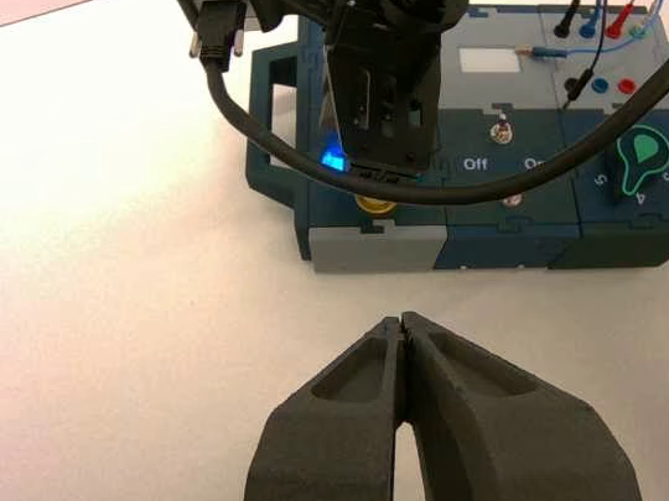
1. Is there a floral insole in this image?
Nope.
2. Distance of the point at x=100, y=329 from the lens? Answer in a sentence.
It's about 45.0cm away.
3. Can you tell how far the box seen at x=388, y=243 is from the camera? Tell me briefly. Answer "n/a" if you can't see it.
Estimated at 38.8cm.
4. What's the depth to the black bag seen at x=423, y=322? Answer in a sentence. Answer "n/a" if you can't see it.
n/a
